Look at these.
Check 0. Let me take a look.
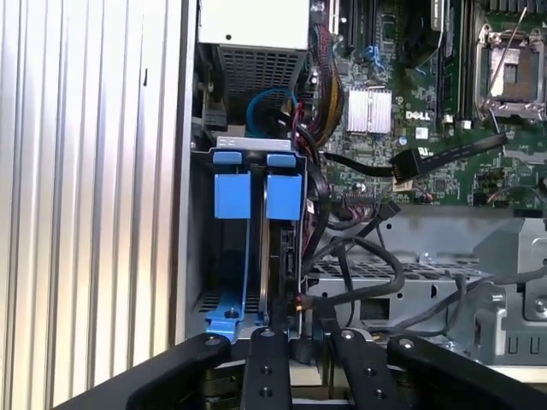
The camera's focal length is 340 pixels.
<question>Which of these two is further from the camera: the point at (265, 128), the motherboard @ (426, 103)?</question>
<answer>For the point at (265, 128) versus the motherboard @ (426, 103), the deeper object is the motherboard @ (426, 103).</answer>
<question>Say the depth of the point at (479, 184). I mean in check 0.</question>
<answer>From where the picture was taken, the point at (479, 184) is about 35.5 cm away.</answer>
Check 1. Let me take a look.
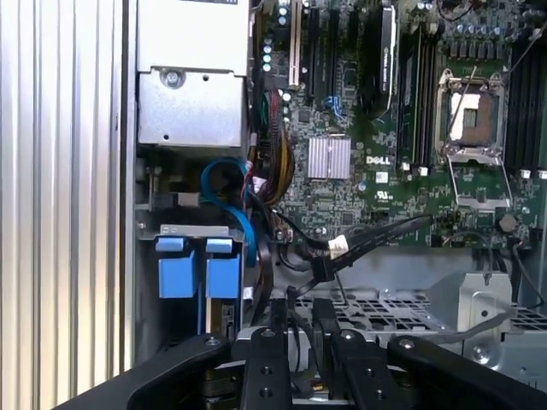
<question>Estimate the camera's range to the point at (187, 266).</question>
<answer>The depth at the point at (187, 266) is 21.9 cm.</answer>
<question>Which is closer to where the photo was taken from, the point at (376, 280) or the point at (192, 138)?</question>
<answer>Of the point at (192, 138) and the point at (376, 280), the one nearer the lens is the point at (192, 138).</answer>
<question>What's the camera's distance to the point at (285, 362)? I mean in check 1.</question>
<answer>The point at (285, 362) is at a depth of 9.5 cm.</answer>
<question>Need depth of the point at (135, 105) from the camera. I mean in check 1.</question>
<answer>The range from the camera to the point at (135, 105) is 20.0 cm.</answer>
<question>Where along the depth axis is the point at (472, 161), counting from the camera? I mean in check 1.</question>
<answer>Judging by eye, the point at (472, 161) is 36.4 cm from the camera.</answer>
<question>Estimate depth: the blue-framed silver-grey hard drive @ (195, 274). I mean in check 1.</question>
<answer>The depth at the blue-framed silver-grey hard drive @ (195, 274) is 22.7 cm.</answer>
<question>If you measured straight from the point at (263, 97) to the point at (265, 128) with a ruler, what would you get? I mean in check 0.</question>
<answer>Going straight from the point at (263, 97) to the point at (265, 128) covers 2.4 cm.</answer>
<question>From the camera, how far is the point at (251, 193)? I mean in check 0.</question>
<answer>The depth at the point at (251, 193) is 20.4 cm.</answer>
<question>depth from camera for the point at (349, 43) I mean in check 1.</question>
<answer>Measured from the camera, the point at (349, 43) is 34.8 cm away.</answer>
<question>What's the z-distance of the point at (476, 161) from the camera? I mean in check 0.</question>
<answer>The distance from the camera to the point at (476, 161) comes out to 35.3 cm.</answer>
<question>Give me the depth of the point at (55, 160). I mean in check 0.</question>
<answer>The camera is separated from the point at (55, 160) by 34.0 cm.</answer>
